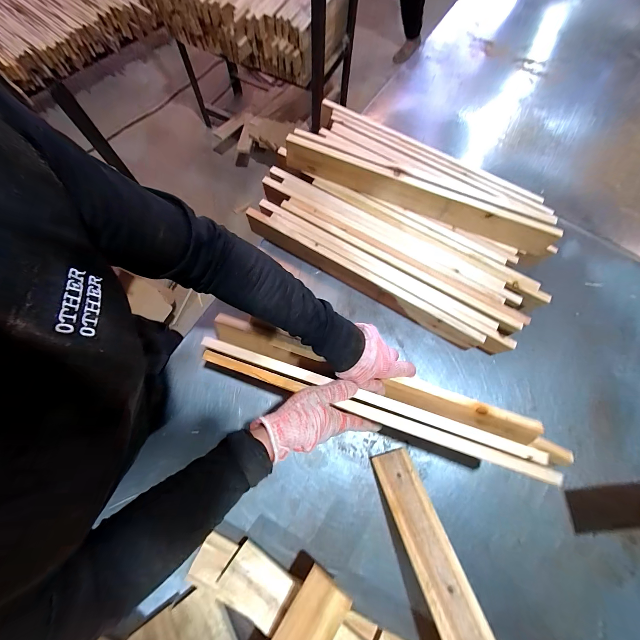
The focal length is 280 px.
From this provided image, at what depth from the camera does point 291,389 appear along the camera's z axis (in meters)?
0.39

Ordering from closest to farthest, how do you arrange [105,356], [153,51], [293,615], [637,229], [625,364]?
[105,356] → [293,615] → [625,364] → [637,229] → [153,51]

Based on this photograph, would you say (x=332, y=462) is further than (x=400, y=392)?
Yes

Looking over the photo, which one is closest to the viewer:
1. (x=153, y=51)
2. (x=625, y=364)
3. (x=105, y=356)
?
(x=105, y=356)

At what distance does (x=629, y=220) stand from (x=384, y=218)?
0.59 metres

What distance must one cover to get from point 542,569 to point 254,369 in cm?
54.1

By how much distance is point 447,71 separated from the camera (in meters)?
0.76

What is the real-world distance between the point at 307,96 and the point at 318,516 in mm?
1905

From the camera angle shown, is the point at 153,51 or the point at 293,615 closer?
the point at 293,615

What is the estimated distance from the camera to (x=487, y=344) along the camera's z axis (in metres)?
0.49

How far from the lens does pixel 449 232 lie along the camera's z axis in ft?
1.75

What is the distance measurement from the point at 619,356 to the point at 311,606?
66.2cm

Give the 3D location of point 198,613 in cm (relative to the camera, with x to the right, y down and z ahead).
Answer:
(-16.6, 40.0, 38.6)

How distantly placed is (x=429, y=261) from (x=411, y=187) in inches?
5.33

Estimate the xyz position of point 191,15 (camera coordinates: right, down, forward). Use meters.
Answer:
(-0.488, -1.154, 1.071)

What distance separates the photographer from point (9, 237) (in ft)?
0.49

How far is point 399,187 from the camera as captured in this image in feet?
1.69

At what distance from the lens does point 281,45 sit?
3.470ft

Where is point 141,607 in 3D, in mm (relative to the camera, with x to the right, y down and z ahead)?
(-248, 401, 394)

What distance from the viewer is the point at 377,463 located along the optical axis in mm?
460

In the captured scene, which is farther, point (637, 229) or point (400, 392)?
point (637, 229)

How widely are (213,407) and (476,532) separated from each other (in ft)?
1.56

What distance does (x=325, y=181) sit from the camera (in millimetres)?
567
